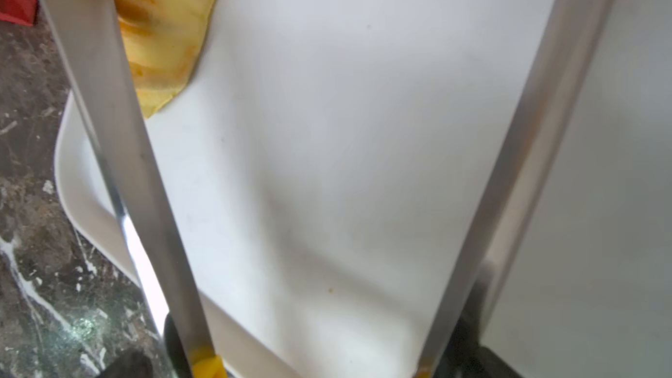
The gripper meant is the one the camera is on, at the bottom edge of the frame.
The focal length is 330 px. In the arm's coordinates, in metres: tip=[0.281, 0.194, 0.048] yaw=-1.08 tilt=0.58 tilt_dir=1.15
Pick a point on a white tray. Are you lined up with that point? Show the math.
White tray: pixel (327, 138)
Spot straight below the gripper: (340, 319)
Gap right in the image: about -0.004 m
Gap up in the image: about 0.066 m
Image right, in the arm's axes = (cos(yaw), sin(yaw)) = (cos(-1.08), sin(-1.08)) = (0.471, -0.882)
Image up, in the arm's axes = (-sin(yaw), cos(yaw)) = (0.882, 0.471)
Move = gap right * image right + gap up * image up = -0.004 * (0.471, -0.882) + 0.066 * (0.882, 0.471) = (0.056, 0.035) m
Target = tip + move = (0.281, 0.194) + (0.056, 0.035) = (0.337, 0.229) m
Length of the move = sqrt(0.056^2 + 0.035^2) = 0.066 m
Lined up (within 0.02 m)? 0.066 >= 0.02, so no
